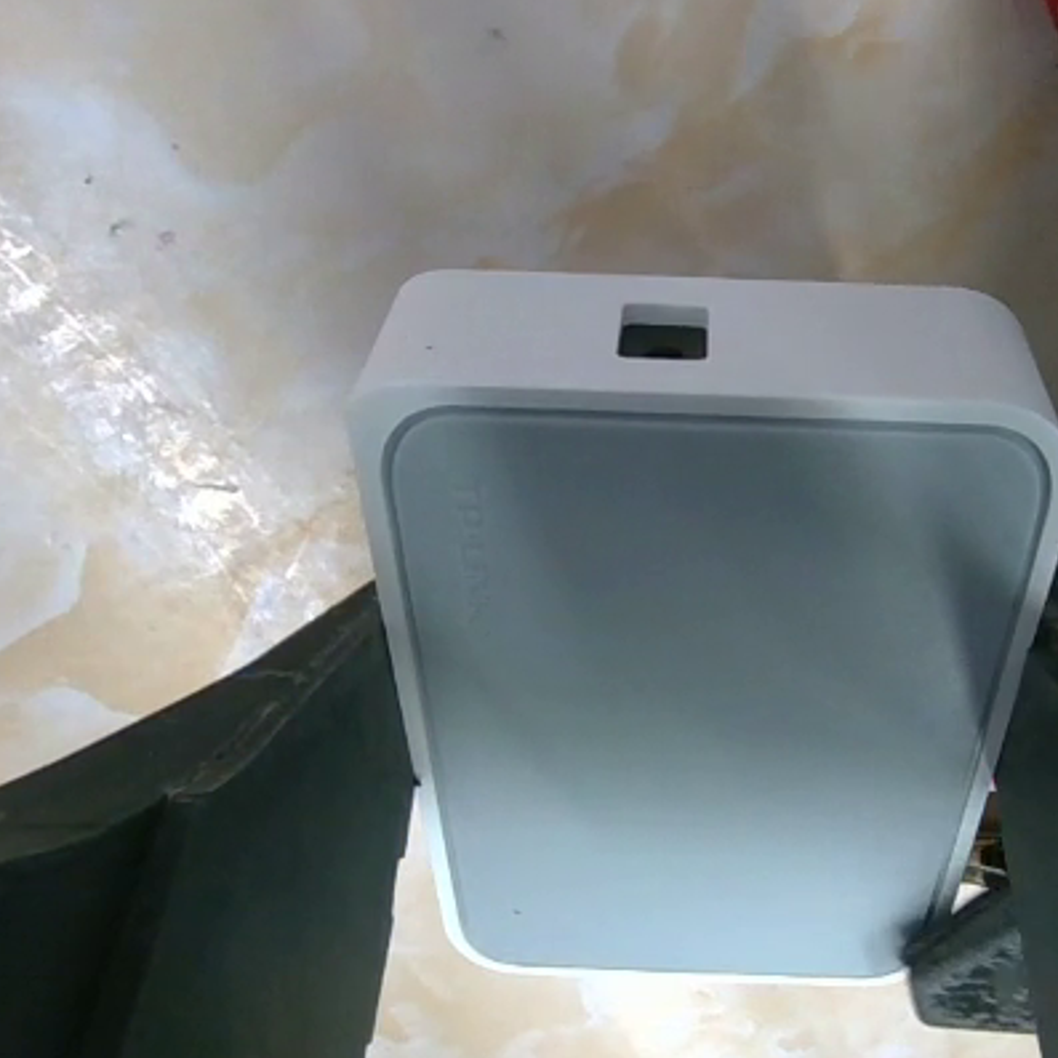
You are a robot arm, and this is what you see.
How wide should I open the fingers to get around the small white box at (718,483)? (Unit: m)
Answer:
around 0.067 m
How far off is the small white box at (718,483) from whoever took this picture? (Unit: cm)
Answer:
around 10.9 cm
